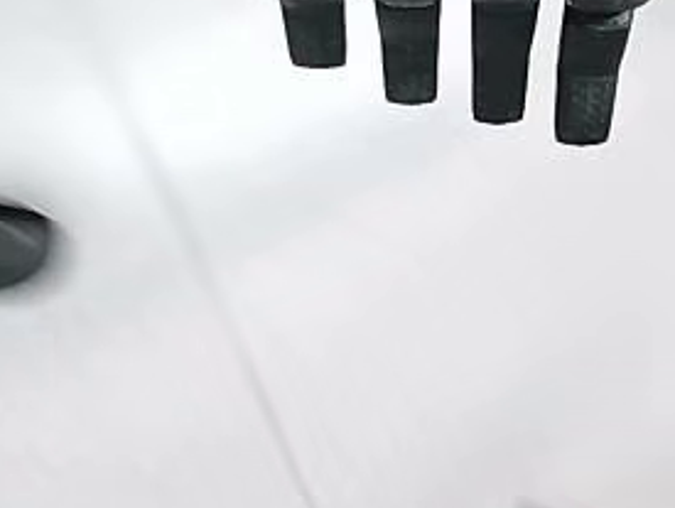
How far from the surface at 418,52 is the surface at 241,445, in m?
It comes to 0.500 m.
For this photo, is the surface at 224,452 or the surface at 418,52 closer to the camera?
It looks like the surface at 418,52 is nearer.
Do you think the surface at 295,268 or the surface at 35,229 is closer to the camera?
The nearer one is the surface at 35,229.
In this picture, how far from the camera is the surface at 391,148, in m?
Approximately 0.656 m.
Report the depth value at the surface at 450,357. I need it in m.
0.682 m, roughly.
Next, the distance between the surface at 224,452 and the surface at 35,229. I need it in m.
roughly 0.216 m
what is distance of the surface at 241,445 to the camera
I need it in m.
About 0.613 m.
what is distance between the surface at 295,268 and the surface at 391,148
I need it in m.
The distance is about 0.136 m.
